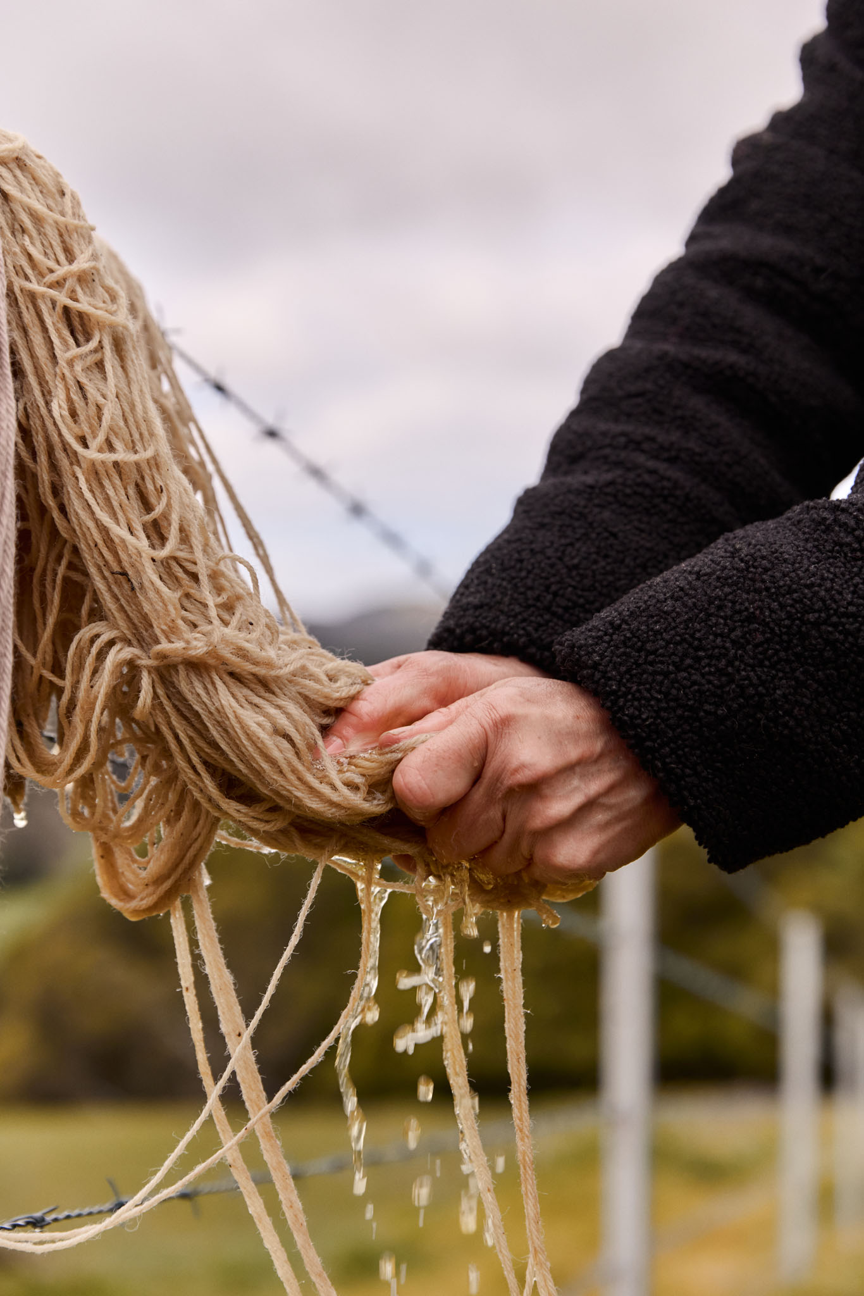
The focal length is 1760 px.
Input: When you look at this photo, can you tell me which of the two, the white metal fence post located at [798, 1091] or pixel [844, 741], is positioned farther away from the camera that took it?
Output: white metal fence post located at [798, 1091]
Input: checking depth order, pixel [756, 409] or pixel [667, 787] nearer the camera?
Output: pixel [667, 787]
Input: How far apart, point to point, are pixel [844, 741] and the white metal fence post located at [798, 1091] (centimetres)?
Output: 407.1
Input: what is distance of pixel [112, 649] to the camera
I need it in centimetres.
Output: 101.5
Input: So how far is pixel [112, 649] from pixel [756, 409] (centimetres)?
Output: 60.2
